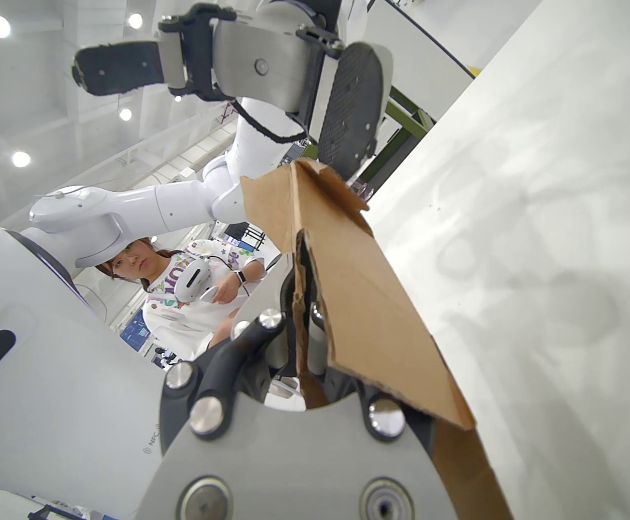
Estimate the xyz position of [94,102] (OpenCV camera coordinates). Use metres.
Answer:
(-3.577, -2.528, 3.384)

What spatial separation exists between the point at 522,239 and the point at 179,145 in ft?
21.908

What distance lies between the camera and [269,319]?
3.31 inches

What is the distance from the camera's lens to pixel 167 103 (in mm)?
4456

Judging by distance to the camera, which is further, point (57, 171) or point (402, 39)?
point (57, 171)

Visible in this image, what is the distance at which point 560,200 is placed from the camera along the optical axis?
0.182 metres

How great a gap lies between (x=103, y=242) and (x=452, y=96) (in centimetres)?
132.4

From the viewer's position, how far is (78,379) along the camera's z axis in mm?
289

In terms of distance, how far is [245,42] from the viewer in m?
0.119

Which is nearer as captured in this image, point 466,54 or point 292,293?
point 292,293

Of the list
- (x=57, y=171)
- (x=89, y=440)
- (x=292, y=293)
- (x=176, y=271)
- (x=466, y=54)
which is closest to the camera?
(x=292, y=293)

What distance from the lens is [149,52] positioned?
4.13 inches

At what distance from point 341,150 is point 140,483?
48.9cm

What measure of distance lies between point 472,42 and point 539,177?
6.356ft

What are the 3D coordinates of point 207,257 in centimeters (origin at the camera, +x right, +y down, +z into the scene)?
(-40.5, -1.1, 88.7)

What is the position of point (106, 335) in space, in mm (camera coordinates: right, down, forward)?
(-317, 115, 345)

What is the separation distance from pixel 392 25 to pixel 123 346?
1445 mm

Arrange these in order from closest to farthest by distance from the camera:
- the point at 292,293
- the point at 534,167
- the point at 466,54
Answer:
1. the point at 292,293
2. the point at 534,167
3. the point at 466,54

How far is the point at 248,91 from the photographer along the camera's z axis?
136mm

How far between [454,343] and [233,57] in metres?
0.279

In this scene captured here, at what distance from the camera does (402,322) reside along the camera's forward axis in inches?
3.24

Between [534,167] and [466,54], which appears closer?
[534,167]

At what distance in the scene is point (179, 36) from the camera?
11.0 centimetres
